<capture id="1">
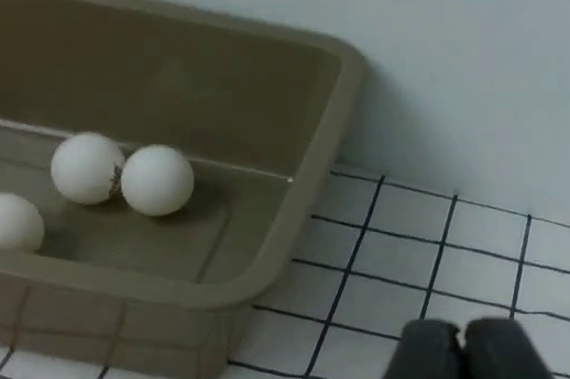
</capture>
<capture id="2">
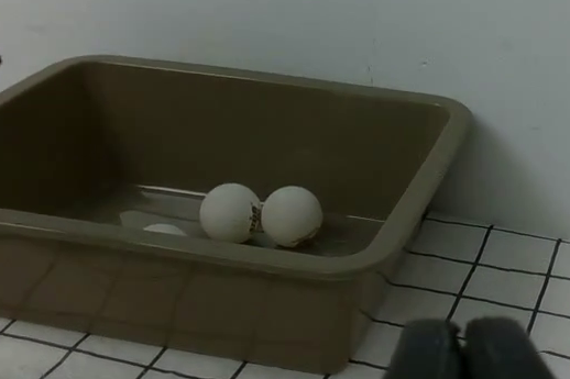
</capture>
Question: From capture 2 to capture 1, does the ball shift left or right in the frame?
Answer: left

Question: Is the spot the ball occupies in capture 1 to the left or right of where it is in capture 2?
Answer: left

